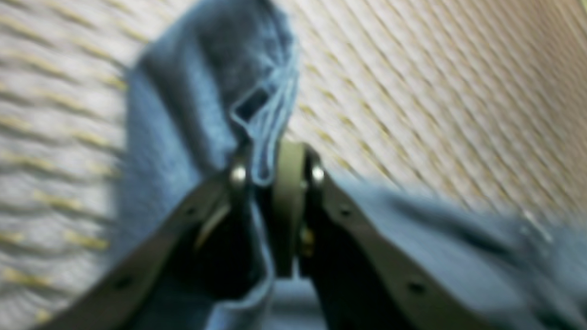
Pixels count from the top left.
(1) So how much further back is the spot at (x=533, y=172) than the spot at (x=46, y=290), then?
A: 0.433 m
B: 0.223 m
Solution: B
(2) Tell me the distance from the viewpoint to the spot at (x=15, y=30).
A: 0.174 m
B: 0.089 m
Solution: A
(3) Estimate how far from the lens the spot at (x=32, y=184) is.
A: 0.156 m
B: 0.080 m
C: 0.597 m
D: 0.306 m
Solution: A
